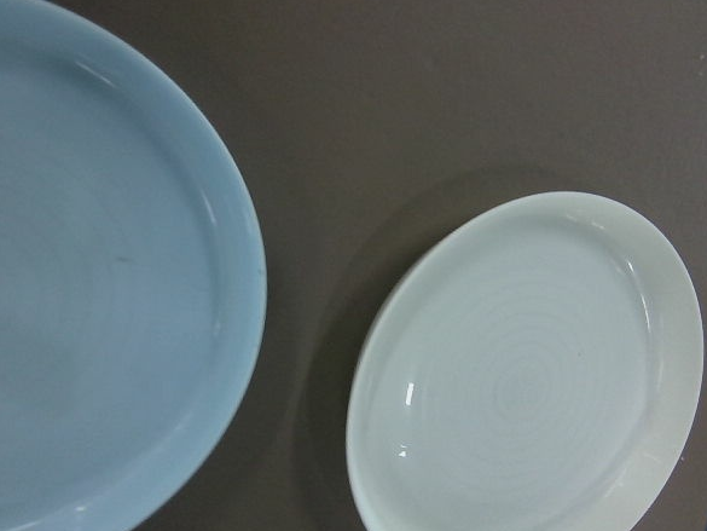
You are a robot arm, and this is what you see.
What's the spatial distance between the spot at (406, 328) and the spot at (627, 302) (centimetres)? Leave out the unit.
12

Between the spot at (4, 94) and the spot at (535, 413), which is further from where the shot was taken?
spot at (535, 413)

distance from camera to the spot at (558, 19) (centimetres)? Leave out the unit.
24

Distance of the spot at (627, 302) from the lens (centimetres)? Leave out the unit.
27

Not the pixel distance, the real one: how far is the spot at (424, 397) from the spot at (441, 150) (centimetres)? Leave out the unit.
10

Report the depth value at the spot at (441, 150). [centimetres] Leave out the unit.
23

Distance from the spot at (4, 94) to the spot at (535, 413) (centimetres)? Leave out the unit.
24

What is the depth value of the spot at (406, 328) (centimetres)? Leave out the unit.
23

